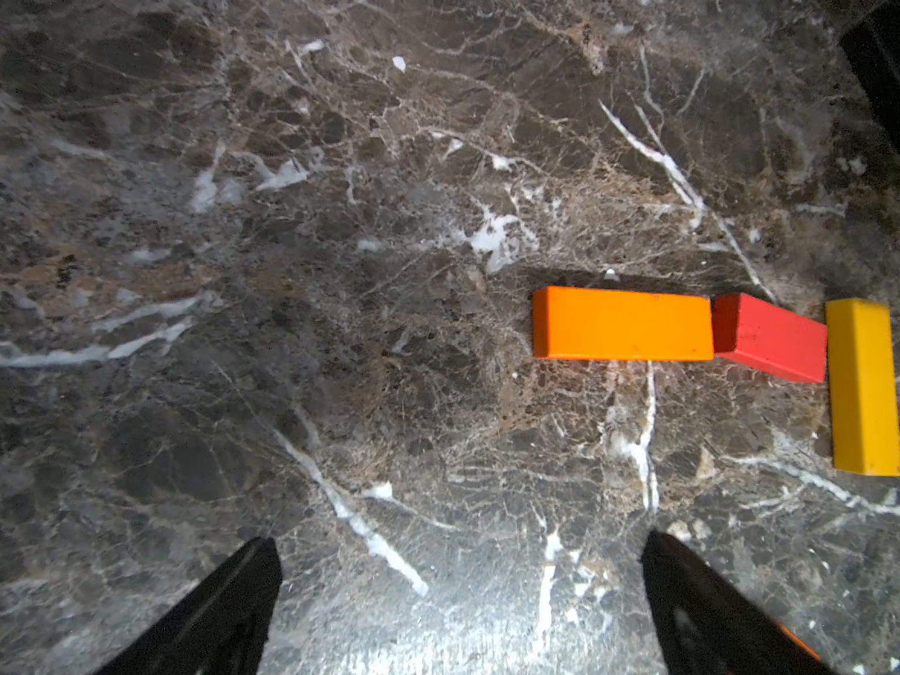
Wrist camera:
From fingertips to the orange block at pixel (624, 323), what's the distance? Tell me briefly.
roughly 12 centimeters
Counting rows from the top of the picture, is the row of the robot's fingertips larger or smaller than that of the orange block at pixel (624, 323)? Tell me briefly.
The row number is larger for the robot's fingertips.
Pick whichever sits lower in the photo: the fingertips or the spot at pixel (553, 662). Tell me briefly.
In the photo, the spot at pixel (553, 662) appears lower than the fingertips.
